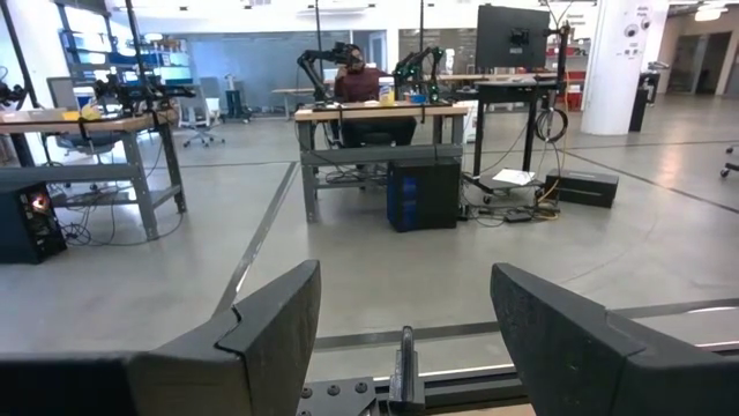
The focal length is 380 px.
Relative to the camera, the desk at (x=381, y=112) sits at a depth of 248.3 centimeters.
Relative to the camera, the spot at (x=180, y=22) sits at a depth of 475.6 centimeters.
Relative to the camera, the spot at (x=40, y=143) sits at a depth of 273.4 centimeters.
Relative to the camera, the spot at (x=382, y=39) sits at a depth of 480.8 centimeters.
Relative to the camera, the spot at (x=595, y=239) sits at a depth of 234.7 centimeters.
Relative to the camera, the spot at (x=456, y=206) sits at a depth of 270.0 centimeters.
